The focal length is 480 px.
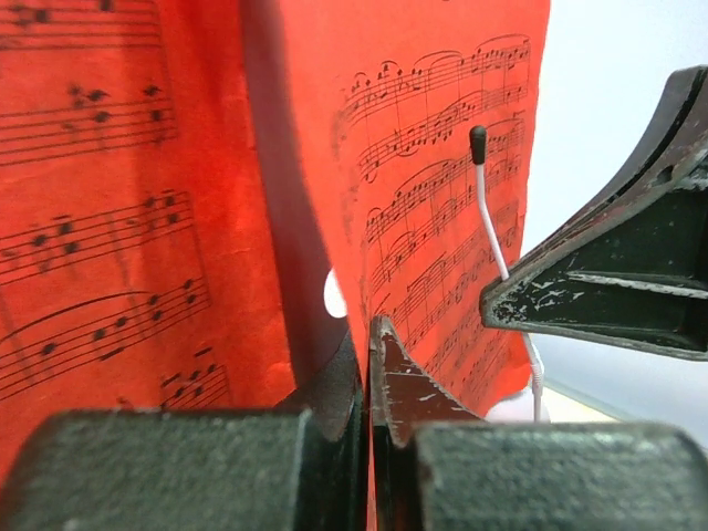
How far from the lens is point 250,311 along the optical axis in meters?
0.110

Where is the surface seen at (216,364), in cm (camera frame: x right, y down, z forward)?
(-3.1, 2.2, 10.7)

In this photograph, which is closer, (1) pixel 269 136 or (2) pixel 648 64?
(1) pixel 269 136

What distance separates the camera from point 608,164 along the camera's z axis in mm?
694

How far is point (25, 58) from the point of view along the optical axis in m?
0.069

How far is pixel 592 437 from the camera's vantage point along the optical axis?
32mm

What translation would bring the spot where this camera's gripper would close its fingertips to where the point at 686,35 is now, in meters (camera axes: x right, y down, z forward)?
(0.401, -0.300, 0.414)

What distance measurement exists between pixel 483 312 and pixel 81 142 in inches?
5.91

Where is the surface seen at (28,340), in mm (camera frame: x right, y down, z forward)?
(-52, 12, 78)

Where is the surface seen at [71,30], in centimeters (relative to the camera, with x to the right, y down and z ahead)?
(-4.2, -3.5, 7.2)

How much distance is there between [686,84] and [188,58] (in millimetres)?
184

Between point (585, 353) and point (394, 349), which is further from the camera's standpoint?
point (585, 353)

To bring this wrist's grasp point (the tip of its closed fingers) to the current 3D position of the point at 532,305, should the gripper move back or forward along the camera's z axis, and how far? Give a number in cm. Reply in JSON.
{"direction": "forward", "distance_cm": 3.2}

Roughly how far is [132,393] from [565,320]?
150 millimetres

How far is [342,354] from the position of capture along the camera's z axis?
110mm

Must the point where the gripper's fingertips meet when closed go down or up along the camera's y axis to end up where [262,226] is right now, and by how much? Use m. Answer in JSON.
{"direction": "up", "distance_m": 0.028}

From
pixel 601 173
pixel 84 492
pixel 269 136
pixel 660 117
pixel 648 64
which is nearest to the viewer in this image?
pixel 84 492

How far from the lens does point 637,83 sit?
62.3cm

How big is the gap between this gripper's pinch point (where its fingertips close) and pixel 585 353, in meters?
0.854

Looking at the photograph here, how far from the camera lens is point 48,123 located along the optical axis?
0.073 meters

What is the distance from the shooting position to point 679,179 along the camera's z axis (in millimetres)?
152

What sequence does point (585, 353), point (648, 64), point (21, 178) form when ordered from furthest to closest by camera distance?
1. point (585, 353)
2. point (648, 64)
3. point (21, 178)

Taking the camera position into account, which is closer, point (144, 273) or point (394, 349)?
point (144, 273)

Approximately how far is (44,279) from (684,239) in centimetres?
18.8

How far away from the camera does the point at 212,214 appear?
0.098 metres

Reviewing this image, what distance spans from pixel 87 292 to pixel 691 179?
6.89 inches

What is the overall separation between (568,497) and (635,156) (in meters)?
0.193
